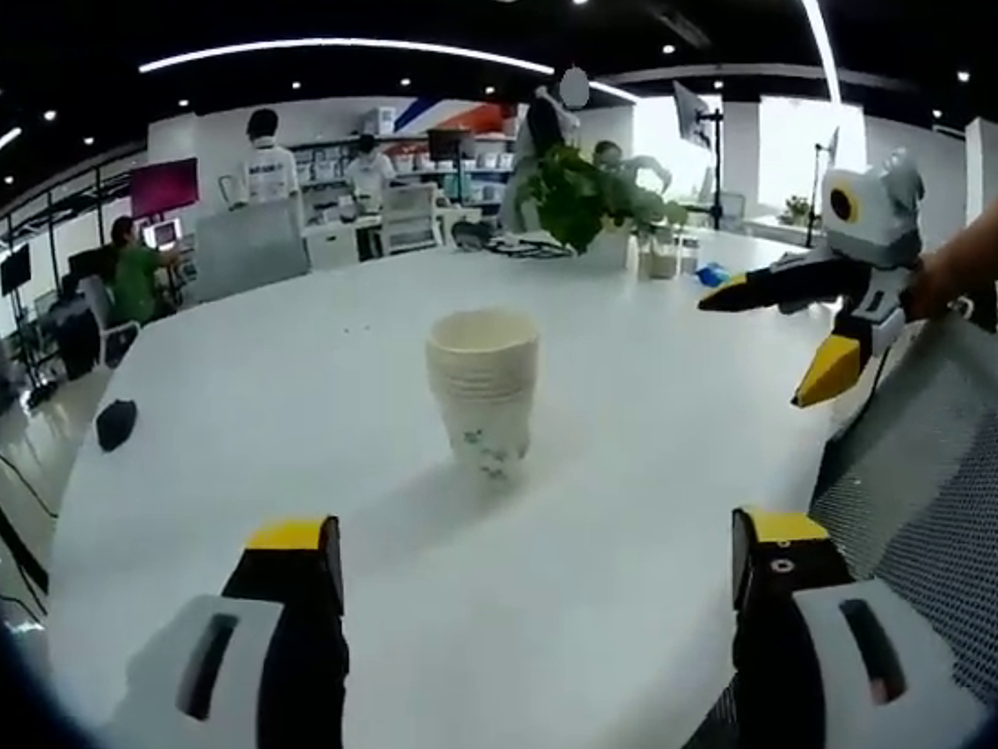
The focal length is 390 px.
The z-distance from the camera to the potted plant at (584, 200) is 80.1 centimeters.
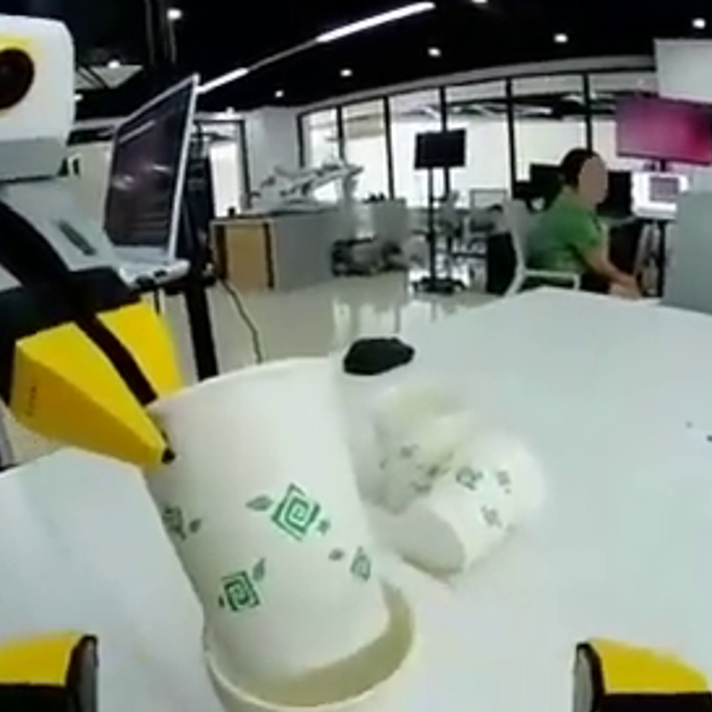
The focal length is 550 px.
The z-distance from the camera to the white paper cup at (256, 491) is 13.9 centimeters.
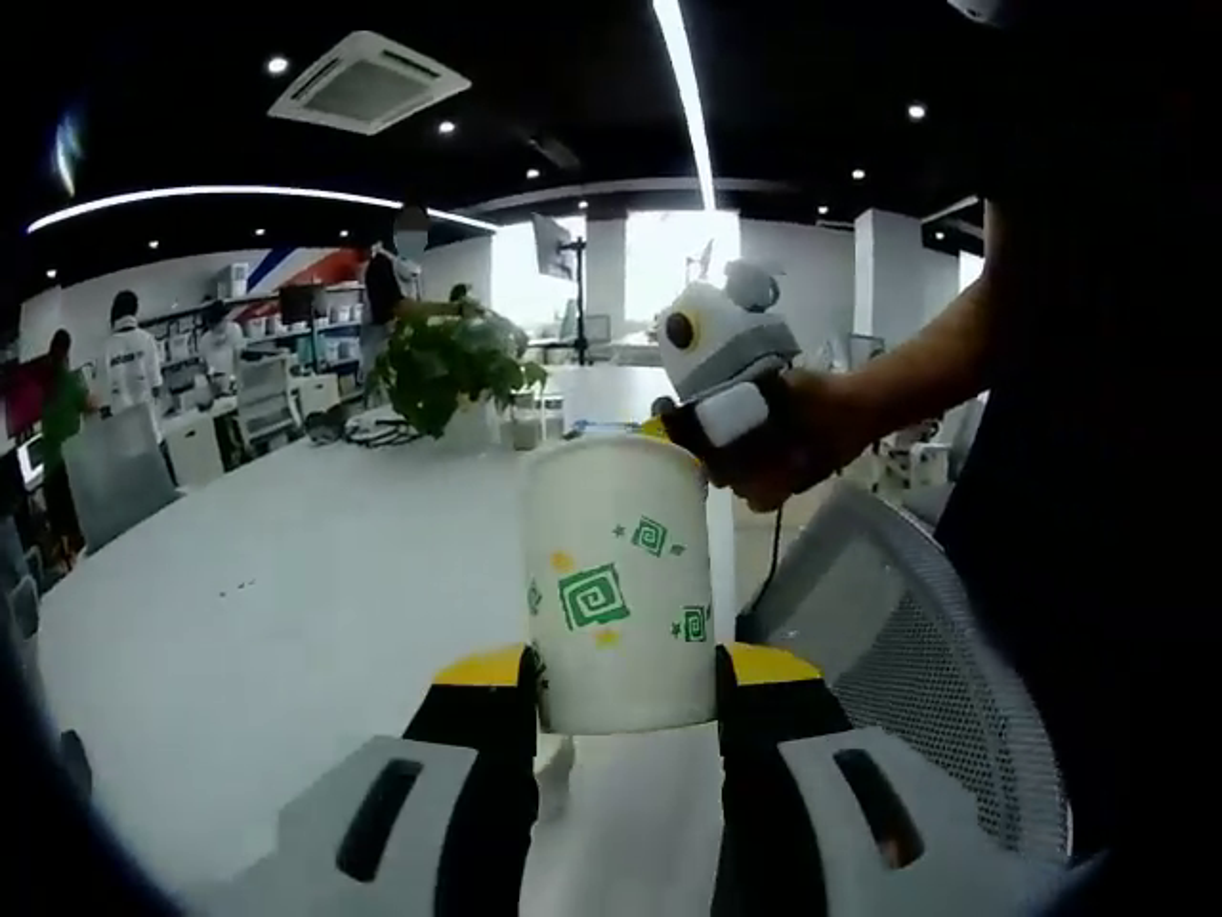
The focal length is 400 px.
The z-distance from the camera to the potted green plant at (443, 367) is 70.9 centimeters.
